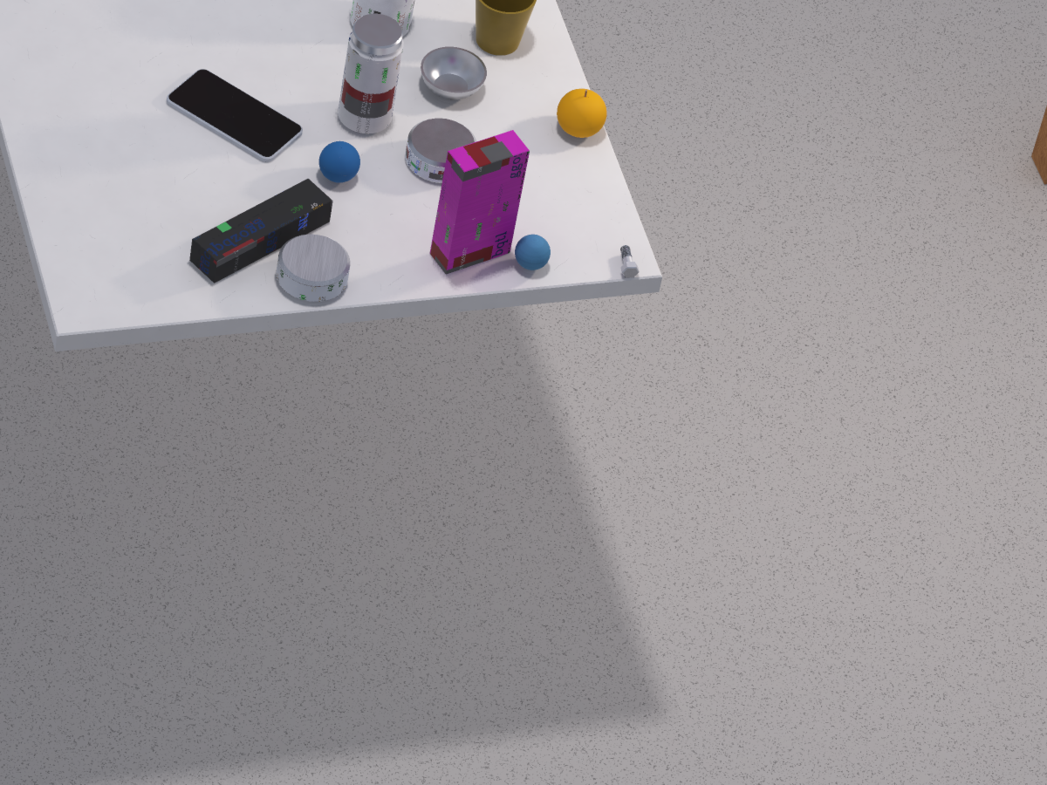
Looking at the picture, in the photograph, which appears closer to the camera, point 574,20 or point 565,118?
point 565,118

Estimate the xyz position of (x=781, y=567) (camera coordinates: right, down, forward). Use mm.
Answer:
(348, 236, 6321)

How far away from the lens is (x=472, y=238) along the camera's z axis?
18.192 ft

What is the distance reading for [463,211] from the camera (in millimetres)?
5497

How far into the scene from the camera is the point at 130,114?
5.679 metres

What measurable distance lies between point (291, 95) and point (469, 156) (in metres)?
0.367

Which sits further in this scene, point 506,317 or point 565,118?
point 506,317

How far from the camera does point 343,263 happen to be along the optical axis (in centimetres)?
550.8

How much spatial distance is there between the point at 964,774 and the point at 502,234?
106.5 cm

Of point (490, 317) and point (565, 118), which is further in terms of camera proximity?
point (490, 317)

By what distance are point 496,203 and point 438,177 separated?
0.160m

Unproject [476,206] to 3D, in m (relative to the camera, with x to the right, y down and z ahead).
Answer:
(-0.055, -0.219, 5.504)

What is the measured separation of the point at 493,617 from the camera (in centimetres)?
619.0

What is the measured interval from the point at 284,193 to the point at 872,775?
3.829 feet

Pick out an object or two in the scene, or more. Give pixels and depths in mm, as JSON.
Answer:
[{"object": "ball", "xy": [532, 252], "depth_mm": 5562}, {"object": "phone", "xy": [235, 115], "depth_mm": 5691}]

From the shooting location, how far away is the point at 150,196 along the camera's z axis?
558.9cm

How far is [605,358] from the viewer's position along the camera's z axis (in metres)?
6.541

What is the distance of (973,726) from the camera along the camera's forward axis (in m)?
6.177
